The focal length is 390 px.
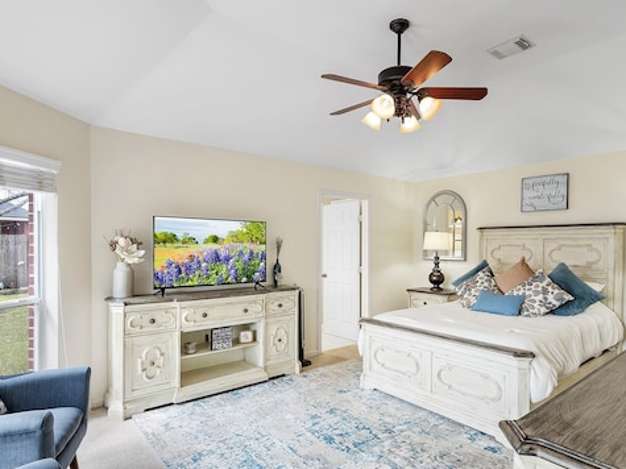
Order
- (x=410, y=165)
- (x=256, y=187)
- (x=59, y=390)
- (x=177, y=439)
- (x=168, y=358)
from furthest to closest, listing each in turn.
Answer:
(x=410, y=165) → (x=256, y=187) → (x=168, y=358) → (x=177, y=439) → (x=59, y=390)

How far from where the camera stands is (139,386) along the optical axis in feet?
10.4

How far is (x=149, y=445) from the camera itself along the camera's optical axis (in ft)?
8.75

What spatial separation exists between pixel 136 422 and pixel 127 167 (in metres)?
2.09

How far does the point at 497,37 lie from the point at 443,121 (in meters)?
1.51

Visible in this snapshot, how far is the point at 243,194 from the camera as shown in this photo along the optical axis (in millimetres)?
4185

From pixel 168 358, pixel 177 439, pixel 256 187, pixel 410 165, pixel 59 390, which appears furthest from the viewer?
pixel 410 165

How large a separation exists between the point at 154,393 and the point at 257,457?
124 cm

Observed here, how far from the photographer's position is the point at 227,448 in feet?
8.44

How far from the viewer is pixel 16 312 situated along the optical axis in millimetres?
2893

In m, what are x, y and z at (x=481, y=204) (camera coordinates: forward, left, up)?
(4.85, -2.19, 0.38)

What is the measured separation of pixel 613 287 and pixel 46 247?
5.05m

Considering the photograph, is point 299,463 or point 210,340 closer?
point 299,463

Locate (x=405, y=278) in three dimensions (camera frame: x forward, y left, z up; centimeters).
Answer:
(567, -139, -67)

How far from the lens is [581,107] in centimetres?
332

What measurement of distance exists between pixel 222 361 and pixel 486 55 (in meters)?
3.64

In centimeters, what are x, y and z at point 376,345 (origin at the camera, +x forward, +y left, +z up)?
(346, -59, -102)

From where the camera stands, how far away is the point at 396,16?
238 cm

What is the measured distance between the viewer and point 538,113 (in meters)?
3.56

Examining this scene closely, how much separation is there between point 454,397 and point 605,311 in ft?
6.28

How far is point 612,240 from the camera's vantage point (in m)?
3.64

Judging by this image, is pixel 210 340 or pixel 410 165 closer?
pixel 210 340

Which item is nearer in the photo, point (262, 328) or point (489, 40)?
point (489, 40)
